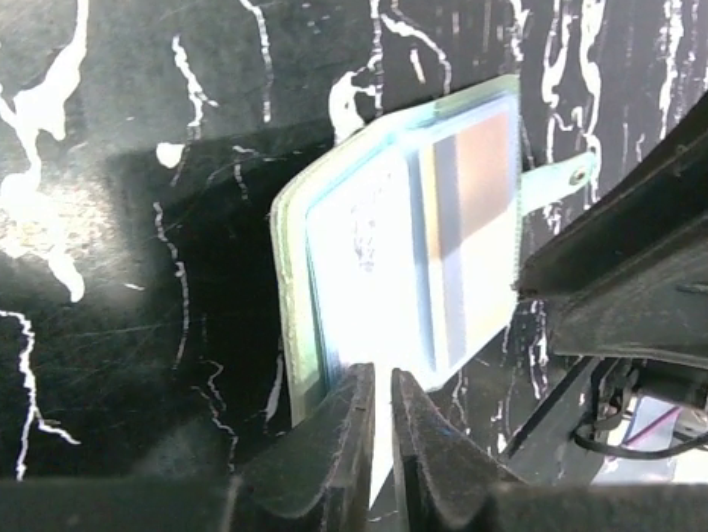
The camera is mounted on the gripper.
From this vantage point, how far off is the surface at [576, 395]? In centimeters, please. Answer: 39.0 centimeters
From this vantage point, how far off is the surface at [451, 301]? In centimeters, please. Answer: 21.1 centimeters
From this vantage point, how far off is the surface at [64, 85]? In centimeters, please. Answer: 11.3 centimeters
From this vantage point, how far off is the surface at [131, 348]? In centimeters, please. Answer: 13.3 centimeters
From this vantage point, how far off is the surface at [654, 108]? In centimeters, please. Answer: 37.7 centimeters
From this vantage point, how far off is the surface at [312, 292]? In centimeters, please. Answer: 13.5 centimeters
